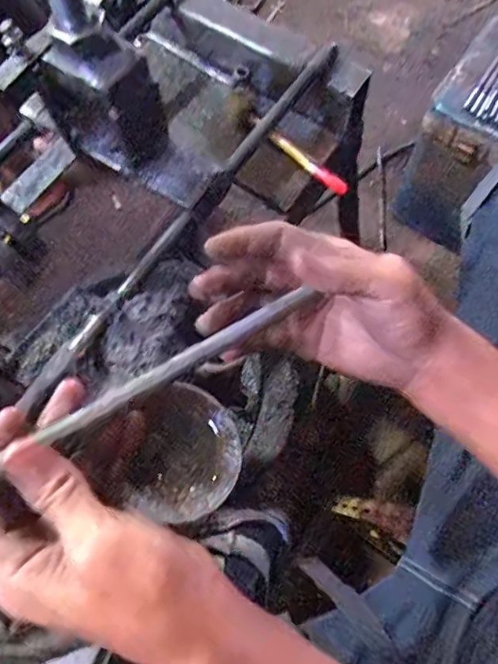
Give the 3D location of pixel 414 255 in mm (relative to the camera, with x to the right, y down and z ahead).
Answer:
(447, -206, 1348)

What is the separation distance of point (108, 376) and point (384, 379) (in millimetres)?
249

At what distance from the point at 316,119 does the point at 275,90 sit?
0.06 m

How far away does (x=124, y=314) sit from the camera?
45.0 centimetres

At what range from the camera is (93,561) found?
0.21 m

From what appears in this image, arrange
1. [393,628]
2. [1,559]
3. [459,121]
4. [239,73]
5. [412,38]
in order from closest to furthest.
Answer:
[1,559], [393,628], [239,73], [459,121], [412,38]

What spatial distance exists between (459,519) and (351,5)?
1632 millimetres

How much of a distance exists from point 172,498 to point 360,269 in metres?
0.28

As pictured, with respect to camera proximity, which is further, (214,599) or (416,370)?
(416,370)

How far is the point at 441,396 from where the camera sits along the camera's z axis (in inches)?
12.37

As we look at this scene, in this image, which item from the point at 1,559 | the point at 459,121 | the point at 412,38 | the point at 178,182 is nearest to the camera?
the point at 1,559

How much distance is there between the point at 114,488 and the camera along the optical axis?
1.398ft

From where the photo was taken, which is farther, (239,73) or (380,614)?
(239,73)

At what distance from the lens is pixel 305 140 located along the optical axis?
0.60 metres

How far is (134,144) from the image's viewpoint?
1.539ft

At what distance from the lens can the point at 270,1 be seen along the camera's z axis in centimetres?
172.6

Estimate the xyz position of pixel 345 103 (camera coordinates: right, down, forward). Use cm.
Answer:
(10.8, -25.5, 56.0)

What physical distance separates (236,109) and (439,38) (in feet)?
4.17

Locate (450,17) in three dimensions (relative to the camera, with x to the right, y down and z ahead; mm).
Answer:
(620, -967, 1543)

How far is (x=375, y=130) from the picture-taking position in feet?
5.66

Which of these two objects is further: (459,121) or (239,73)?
(459,121)

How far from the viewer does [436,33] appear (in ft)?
4.96

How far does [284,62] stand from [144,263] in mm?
291
